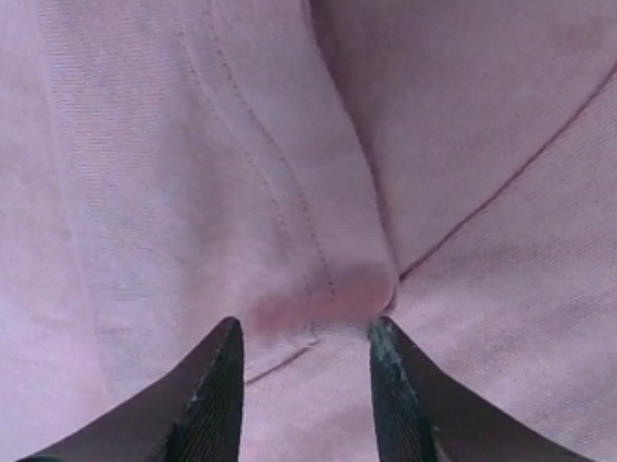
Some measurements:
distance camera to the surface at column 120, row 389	18 centimeters
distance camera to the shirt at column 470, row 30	13 centimeters
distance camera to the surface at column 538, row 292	15 centimeters
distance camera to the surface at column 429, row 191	15 centimeters
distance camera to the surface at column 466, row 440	9 centimeters
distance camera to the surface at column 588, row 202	14 centimeters
